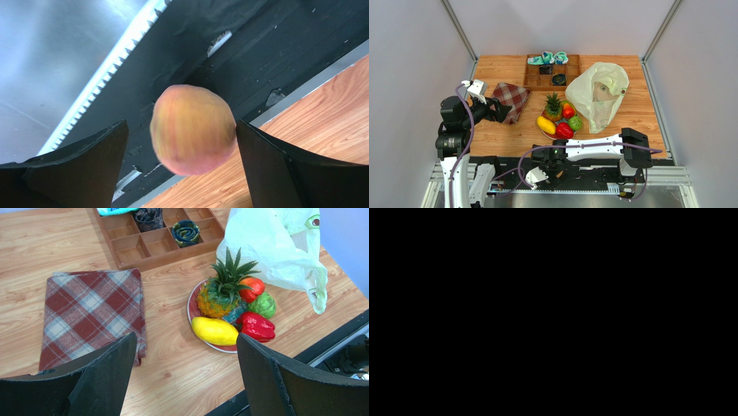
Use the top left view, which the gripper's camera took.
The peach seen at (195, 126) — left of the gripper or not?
no
